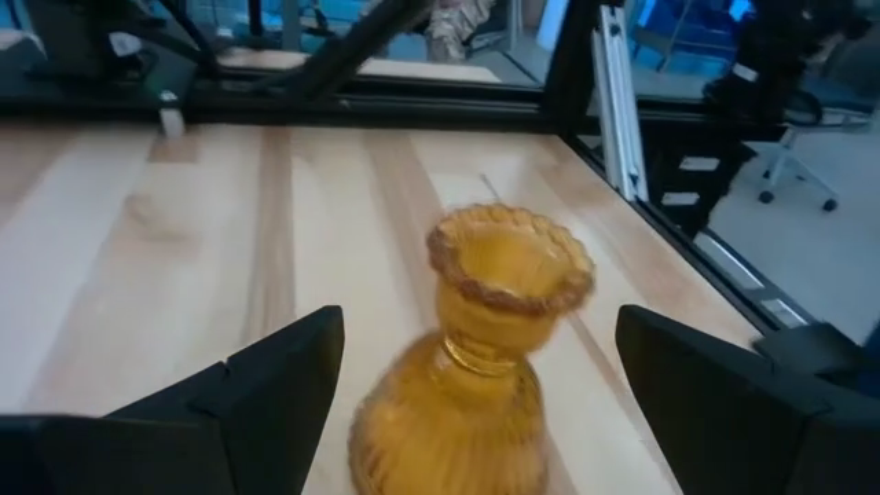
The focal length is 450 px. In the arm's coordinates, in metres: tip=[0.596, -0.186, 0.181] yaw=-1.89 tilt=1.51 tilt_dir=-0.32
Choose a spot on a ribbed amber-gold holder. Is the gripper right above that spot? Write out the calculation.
Ribbed amber-gold holder: at (447, 439)
Spot straight below the gripper: (484, 329)
Error right in the image ≈ -0.005 m
Error up in the image ≈ 0.003 m
Image right, in the arm's axes = (cos(yaw), sin(yaw)) = (cos(-1.89), sin(-1.89)) = (-0.314, -0.949)
Image up, in the arm's axes = (-sin(yaw), cos(yaw)) = (0.949, -0.314)
Move = error right × image right + error up × image up = -0.005 × (-0.314, -0.949) + 0.003 × (0.949, -0.314) = (0.004, 0.004) m
Goal = tip + move = (0.596, -0.186) + (0.004, 0.004) = (0.600, -0.182) m
Length of the move = √(0.004² + 0.004²) = 0.006 m
Lined up (within 0.02 m)? 0.006 < 0.02, so yes
